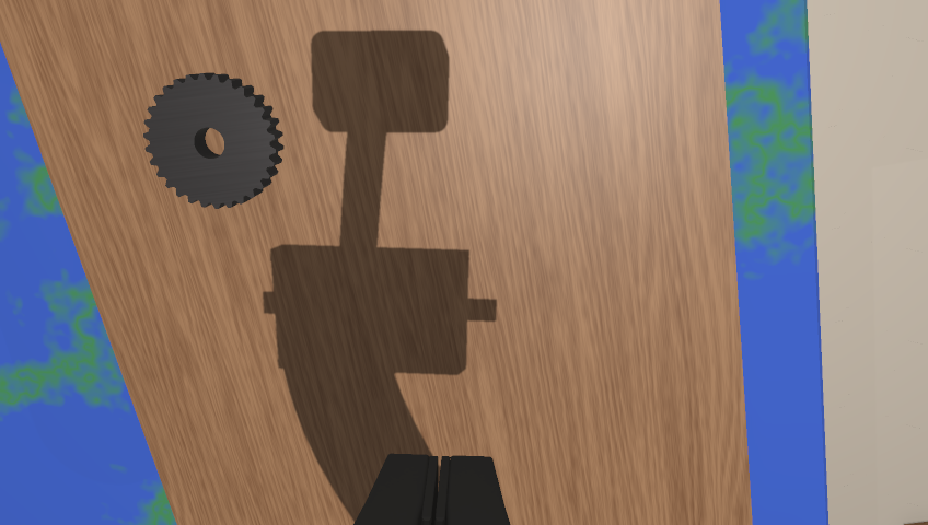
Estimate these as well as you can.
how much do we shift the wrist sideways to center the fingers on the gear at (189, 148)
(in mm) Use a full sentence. The lateral move that lines the hand up with the gear at (189, 148) is 118 mm left.
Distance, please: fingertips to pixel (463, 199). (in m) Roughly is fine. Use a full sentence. The distance separating pixel (463, 199) from the fingertips is 0.18 m.
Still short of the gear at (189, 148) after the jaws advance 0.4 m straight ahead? No.
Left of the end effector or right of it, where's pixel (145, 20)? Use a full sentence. To reach pixel (145, 20), the hand has to go left.
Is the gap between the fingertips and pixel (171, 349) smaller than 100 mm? No.
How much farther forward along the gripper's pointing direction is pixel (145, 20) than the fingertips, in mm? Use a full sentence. Moving straight along its axis, the tool tip reaches the level of pixel (145, 20) after 177 mm.
